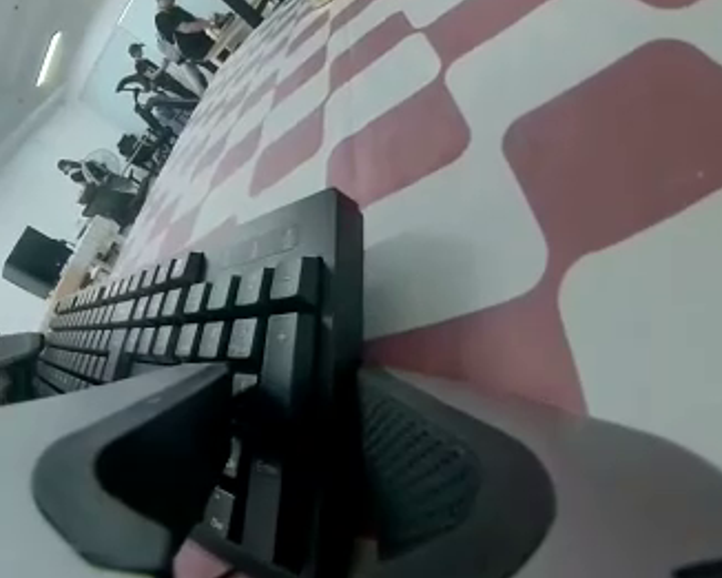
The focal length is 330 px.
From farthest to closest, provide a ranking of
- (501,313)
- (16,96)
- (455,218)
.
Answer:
(16,96) > (455,218) > (501,313)

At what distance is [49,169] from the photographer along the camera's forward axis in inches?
159.95

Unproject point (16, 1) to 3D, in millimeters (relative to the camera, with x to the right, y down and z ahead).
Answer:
(-4711, -3697, 1936)

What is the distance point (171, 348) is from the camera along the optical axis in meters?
0.124

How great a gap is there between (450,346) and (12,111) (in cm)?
758.9

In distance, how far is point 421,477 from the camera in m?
0.080

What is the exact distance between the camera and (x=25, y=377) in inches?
10.80

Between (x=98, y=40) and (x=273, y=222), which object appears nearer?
(x=273, y=222)

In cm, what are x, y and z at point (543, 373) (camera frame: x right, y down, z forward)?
(5.0, 2.4, 9.2)

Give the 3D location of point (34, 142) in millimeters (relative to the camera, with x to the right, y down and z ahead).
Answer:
(-5751, -2256, 3809)

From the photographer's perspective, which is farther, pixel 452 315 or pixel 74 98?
pixel 74 98

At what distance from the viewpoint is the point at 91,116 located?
15.097 ft

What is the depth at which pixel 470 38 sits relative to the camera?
158 mm

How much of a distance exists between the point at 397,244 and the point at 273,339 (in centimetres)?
6.4

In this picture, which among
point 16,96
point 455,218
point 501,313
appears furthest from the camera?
point 16,96

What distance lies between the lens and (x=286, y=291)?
10.9 cm

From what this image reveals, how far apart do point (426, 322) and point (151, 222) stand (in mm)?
492

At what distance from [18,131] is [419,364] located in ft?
24.095

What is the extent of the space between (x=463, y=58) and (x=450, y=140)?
62mm

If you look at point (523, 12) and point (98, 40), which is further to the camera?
point (98, 40)

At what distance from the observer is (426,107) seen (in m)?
0.161

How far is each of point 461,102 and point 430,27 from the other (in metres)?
0.096

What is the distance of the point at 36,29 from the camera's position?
8.869 ft
